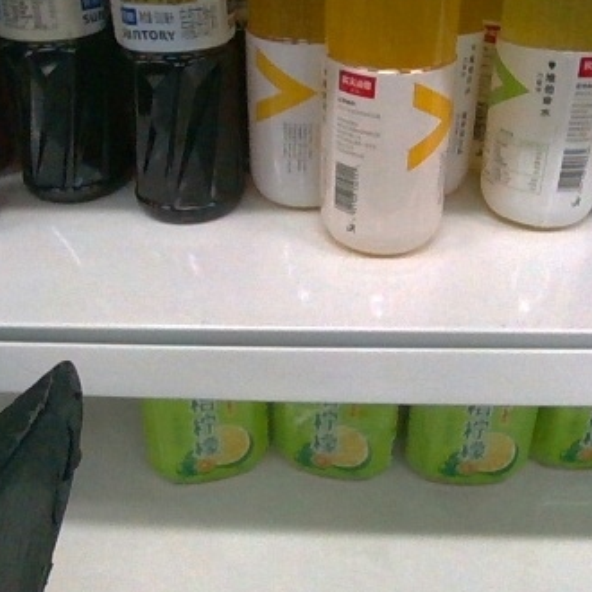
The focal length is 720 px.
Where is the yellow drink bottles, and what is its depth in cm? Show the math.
Position in the image: (390, 60)
Endpoints: (327, 56), (454, 60)
Apparent size = √((454 - 327)² + (60 - 56)²) = 127 px
True size ≈ 5.9 cm
Depth = focal length · true size / apparent size = 720 · 5.9 / 127 = 33.4 cm
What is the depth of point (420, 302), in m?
0.343
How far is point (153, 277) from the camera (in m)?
0.363
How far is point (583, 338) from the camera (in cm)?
32.5
